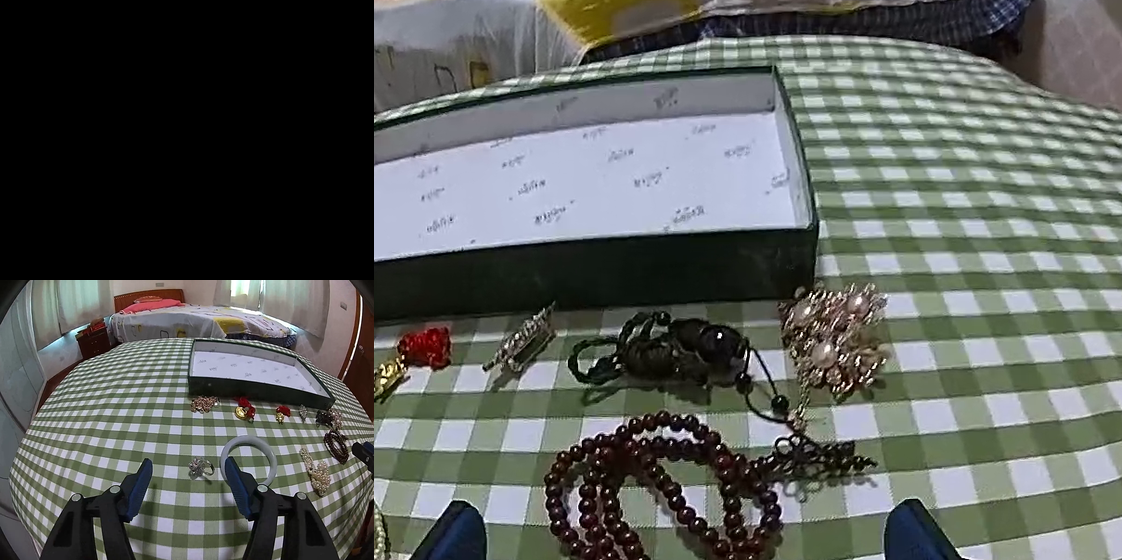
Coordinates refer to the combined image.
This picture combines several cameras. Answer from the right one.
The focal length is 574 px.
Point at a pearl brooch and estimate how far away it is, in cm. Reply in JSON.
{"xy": [835, 333], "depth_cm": 20.2}
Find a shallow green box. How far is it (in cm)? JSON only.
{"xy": [519, 287], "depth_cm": 23.7}
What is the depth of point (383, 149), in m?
0.40
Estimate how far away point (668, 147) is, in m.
0.34
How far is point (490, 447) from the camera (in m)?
0.20
